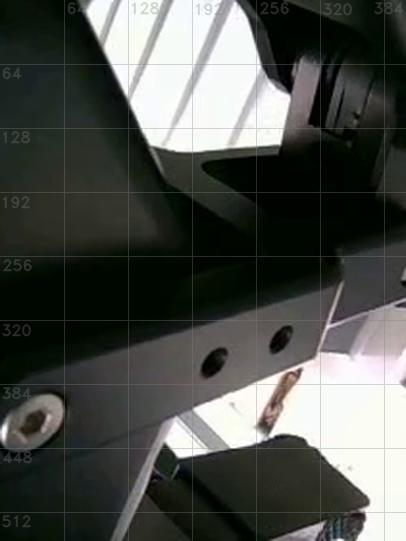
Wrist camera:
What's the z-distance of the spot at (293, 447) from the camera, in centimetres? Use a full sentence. Relative to the camera, the spot at (293, 447) sits at a depth of 16.5cm.
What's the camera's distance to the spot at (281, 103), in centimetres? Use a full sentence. The depth of the spot at (281, 103) is 31.0cm.
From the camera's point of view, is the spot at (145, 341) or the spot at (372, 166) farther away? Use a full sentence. Checking the spot at (372, 166) against the spot at (145, 341), the farther from the camera turns out to be the spot at (372, 166).
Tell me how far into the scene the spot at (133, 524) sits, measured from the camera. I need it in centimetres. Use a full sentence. The depth of the spot at (133, 524) is 11.4cm.
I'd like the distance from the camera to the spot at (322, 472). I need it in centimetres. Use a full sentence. Looking through the camera, the spot at (322, 472) is about 16.0cm away.
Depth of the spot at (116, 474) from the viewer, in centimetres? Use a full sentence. Looking through the camera, the spot at (116, 474) is about 9.2cm away.
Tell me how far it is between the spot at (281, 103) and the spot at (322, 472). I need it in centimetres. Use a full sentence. The spot at (281, 103) and the spot at (322, 472) sit about 18.6cm from each other.
